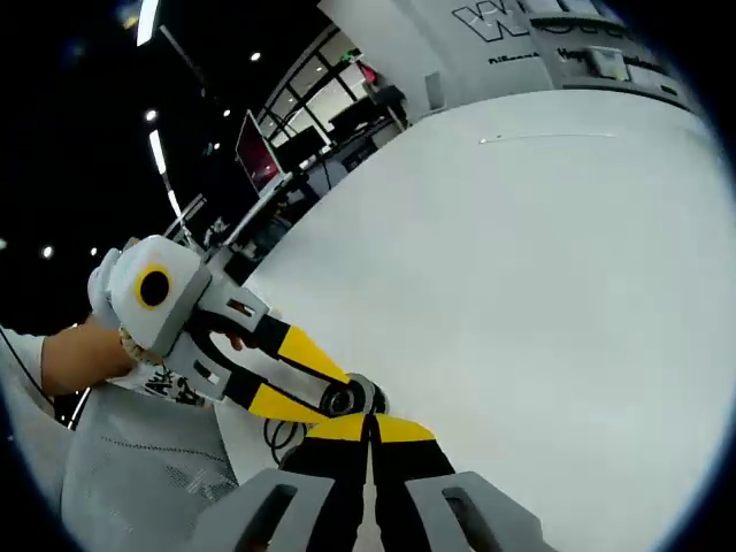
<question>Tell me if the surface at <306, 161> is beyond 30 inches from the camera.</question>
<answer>Yes.</answer>
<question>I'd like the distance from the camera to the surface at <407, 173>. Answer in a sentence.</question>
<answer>It's roughly 15.9 inches from the lens.</answer>
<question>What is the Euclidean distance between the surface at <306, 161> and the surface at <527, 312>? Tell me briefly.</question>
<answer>About 101.1 inches, straight-line.</answer>
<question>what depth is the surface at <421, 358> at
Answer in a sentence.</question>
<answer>It's about 5.9 inches away.</answer>
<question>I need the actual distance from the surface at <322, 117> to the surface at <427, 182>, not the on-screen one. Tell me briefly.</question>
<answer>Close to 143.4 inches.</answer>
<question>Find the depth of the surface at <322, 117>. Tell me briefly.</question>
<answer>Estimated at 114.4 inches.</answer>
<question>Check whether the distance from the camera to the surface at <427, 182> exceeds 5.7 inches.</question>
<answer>Yes.</answer>
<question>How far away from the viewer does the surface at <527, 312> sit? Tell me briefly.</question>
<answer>4.9 inches or so.</answer>
